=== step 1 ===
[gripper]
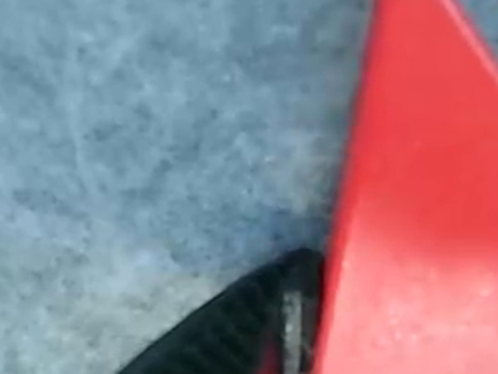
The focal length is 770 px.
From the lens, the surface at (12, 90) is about 11.4 centimetres away.
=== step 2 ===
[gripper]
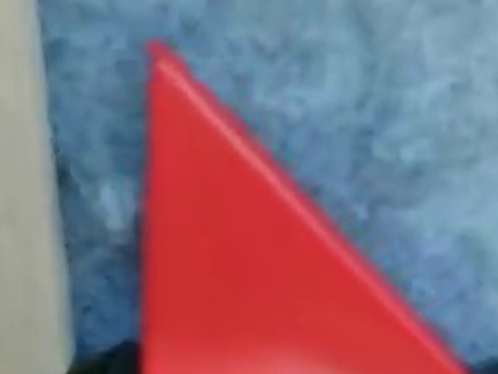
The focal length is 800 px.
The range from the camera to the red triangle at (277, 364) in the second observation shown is 10.8 centimetres.
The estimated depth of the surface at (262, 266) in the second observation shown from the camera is 10.3 centimetres.
